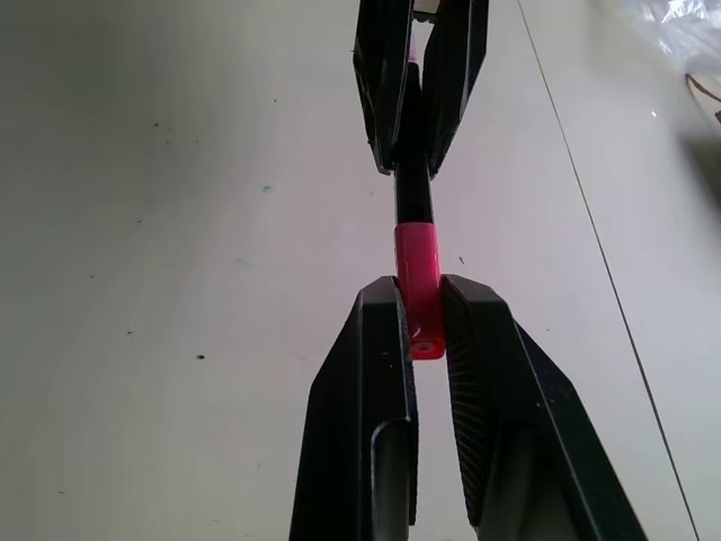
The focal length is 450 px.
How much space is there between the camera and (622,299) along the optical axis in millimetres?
265

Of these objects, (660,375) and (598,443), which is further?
(660,375)

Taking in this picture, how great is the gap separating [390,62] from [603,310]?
211mm

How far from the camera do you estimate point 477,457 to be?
67 millimetres

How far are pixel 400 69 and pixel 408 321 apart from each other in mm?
65

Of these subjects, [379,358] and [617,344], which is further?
[617,344]

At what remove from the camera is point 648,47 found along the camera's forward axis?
1.363 feet

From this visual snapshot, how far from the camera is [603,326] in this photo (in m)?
0.251

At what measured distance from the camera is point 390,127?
0.388ft

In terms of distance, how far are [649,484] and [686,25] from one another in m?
0.404

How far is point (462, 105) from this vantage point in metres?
0.121

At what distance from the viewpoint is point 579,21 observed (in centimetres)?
40.4

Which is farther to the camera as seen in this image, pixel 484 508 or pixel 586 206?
pixel 586 206

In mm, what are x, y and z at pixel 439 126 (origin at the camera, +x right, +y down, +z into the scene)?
(23, -39, 120)

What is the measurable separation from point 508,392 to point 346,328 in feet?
0.090

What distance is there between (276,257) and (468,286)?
12.0 centimetres

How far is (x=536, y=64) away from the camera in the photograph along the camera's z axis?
0.354 m

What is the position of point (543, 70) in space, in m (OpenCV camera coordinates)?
(0.150, -0.160, 0.351)

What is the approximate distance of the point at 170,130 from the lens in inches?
8.02

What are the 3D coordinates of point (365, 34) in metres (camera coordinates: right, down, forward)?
(0.003, -0.064, 0.120)

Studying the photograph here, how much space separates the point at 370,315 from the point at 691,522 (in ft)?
0.797

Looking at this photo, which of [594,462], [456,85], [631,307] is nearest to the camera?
[594,462]

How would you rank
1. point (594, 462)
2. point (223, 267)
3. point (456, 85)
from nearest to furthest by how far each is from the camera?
point (594, 462), point (456, 85), point (223, 267)
